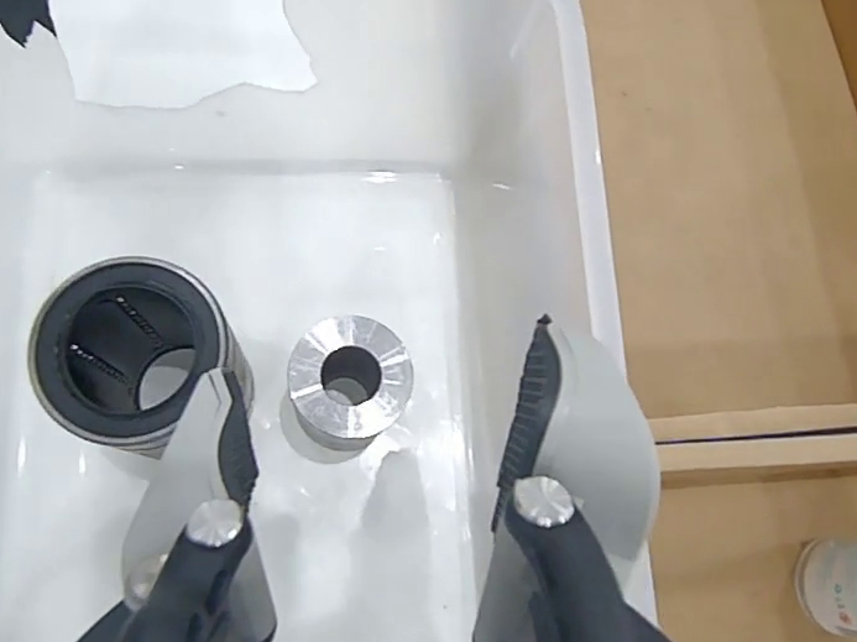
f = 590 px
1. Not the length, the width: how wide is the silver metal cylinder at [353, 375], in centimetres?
About 4 centimetres, judging by the image.
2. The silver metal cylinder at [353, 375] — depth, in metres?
Approximately 0.19 metres.
